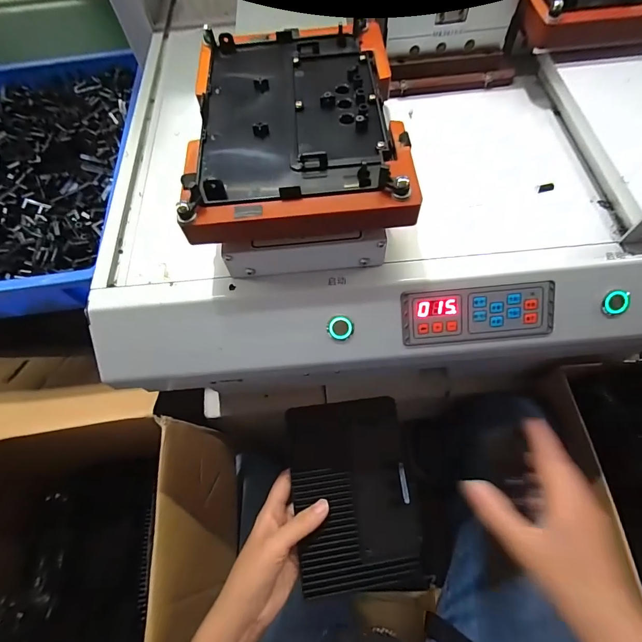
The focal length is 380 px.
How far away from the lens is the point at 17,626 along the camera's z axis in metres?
0.60

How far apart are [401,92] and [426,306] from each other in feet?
0.79

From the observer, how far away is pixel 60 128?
0.54m

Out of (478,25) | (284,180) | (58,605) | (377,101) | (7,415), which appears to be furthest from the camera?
(58,605)

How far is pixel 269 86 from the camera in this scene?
0.30 m

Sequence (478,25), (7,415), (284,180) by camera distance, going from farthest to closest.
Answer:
1. (7,415)
2. (478,25)
3. (284,180)

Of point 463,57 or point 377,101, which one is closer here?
point 377,101

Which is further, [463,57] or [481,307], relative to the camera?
[463,57]

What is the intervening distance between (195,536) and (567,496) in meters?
0.39

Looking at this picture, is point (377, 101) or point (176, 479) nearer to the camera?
point (377, 101)

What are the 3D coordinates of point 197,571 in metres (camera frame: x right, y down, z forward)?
(-0.142, 0.288, 0.433)

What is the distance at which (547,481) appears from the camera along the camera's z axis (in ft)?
1.03

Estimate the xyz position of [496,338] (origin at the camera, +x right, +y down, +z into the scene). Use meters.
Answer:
(0.139, 0.014, 0.297)

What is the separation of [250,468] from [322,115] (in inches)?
21.52

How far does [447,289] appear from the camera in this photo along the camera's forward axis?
28.8 centimetres

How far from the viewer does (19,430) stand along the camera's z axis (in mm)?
467

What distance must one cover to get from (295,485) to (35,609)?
0.57 meters

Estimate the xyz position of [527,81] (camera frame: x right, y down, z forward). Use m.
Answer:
(0.212, -0.246, 0.386)

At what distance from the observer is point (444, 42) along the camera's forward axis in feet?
1.21

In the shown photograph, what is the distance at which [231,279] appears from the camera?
0.968 ft

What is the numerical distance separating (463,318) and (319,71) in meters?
0.23

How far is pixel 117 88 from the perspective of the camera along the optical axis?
562 mm

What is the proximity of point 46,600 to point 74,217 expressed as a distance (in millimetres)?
629
